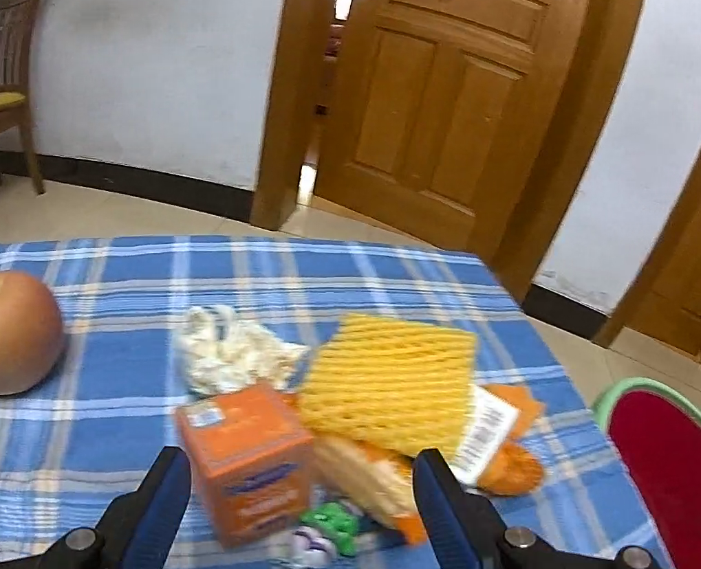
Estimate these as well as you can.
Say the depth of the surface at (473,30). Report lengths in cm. Roughly 121.4 centimetres.
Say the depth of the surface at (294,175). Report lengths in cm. Roughly 148.7 centimetres.
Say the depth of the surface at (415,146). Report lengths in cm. Roughly 151.0 centimetres.
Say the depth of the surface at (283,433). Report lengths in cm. Roughly 15.0 centimetres.
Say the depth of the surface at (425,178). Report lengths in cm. Roughly 155.5 centimetres.
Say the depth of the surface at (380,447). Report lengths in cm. Roughly 17.7 centimetres.
